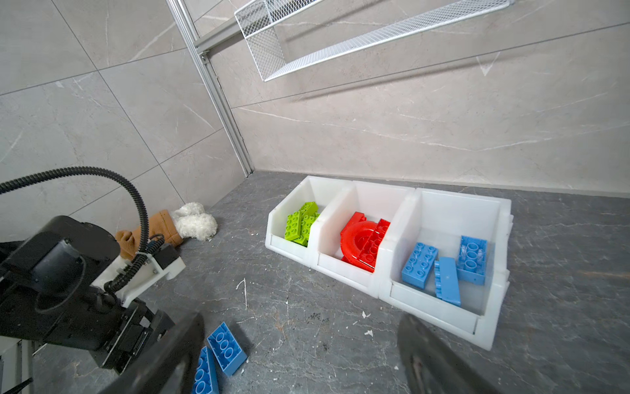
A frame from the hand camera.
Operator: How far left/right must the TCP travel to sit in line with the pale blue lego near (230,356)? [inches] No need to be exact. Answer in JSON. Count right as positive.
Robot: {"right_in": -4}
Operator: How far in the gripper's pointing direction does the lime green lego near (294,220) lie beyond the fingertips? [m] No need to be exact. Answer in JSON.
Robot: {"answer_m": 0.32}
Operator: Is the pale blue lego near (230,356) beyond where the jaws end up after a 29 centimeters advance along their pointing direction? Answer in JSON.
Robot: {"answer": false}
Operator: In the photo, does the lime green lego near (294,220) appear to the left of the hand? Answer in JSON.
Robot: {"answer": true}
